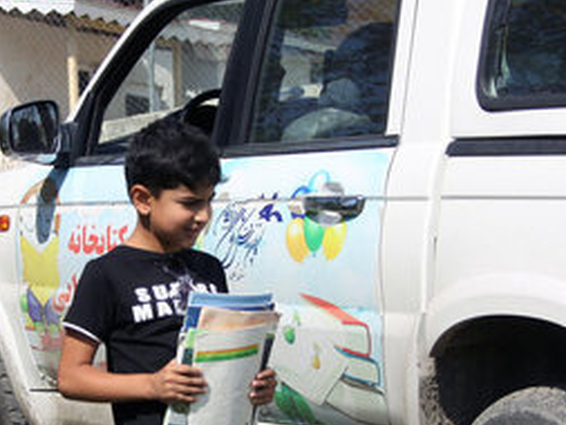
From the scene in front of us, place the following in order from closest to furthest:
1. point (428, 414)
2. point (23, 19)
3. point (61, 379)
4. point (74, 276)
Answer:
point (61, 379), point (428, 414), point (74, 276), point (23, 19)

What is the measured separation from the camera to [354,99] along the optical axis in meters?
5.15

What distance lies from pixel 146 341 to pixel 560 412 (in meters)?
1.20

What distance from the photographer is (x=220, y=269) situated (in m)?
4.04

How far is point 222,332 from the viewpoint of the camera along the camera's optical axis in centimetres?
364

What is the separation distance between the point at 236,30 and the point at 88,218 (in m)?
0.88

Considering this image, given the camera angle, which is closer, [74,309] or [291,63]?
[74,309]

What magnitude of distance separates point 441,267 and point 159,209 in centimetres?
107

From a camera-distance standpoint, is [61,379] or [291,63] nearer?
[61,379]

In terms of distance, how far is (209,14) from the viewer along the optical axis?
19.6ft

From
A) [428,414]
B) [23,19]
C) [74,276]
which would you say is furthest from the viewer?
[23,19]

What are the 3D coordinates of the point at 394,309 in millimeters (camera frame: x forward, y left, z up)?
(4755, -319, -279)

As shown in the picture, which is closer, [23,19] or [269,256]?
[269,256]

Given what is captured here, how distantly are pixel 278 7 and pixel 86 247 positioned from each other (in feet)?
3.65

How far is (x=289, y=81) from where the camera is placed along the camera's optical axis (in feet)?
17.8

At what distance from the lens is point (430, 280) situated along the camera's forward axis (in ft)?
15.3

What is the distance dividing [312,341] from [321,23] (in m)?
1.05

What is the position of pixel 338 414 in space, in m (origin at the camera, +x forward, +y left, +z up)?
(4.99, -0.17, -0.61)

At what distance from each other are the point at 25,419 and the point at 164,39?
1580mm

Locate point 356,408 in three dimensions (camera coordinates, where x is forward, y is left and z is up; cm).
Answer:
(492, -22, -58)

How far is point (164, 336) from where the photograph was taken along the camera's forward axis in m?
3.84

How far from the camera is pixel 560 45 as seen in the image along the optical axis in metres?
4.59

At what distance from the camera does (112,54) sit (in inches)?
239
